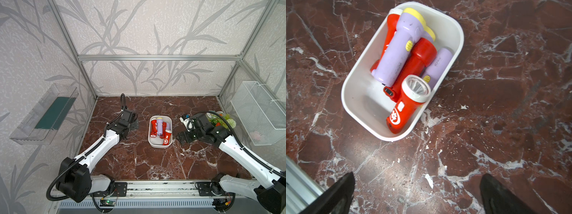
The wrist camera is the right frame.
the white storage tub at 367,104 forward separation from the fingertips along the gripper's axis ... 211 mm
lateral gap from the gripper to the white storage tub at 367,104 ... 120 mm to the left
